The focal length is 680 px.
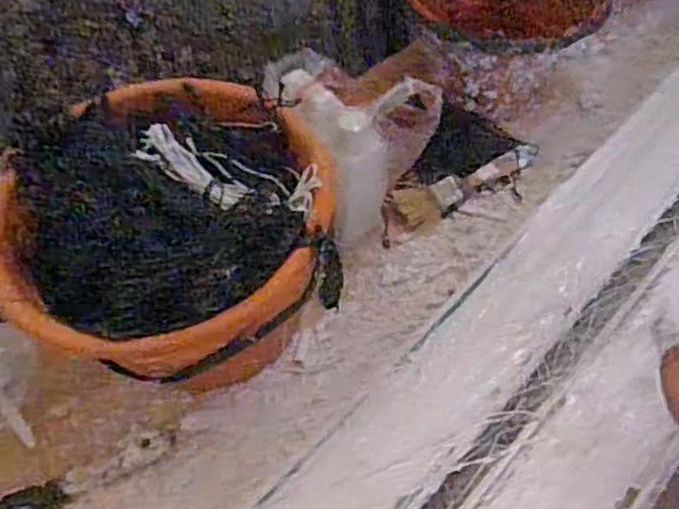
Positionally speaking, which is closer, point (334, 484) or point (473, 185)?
point (334, 484)

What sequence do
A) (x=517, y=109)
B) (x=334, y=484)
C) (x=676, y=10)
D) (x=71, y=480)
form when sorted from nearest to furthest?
(x=334, y=484), (x=71, y=480), (x=517, y=109), (x=676, y=10)

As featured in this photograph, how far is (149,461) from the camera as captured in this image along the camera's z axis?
2.199 feet

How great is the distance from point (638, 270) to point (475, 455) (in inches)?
11.12

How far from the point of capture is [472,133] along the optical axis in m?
0.839

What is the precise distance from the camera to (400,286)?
75.6 centimetres

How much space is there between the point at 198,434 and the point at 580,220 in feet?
1.489

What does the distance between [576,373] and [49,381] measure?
50.1 centimetres

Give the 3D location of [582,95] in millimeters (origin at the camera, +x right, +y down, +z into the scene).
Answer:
(332, -218, 892)

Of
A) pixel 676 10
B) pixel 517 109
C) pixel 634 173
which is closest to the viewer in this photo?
pixel 634 173

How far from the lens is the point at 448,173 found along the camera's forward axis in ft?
2.716

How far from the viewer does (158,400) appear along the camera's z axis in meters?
0.695

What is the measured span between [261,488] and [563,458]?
26.6 centimetres

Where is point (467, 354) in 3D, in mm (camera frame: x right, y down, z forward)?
(126, 97, 655)

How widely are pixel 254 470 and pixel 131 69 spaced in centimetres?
83.2

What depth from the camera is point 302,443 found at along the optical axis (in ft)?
2.045

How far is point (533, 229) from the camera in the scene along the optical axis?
0.735 meters

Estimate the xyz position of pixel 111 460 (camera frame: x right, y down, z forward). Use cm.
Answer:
(-20.4, 18.9, 67.7)

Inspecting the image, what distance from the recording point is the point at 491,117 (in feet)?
2.770

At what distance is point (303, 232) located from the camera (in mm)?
567

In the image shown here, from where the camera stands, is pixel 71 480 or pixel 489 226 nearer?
pixel 71 480

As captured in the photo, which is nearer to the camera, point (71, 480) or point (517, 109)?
point (71, 480)

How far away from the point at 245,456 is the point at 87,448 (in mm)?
157
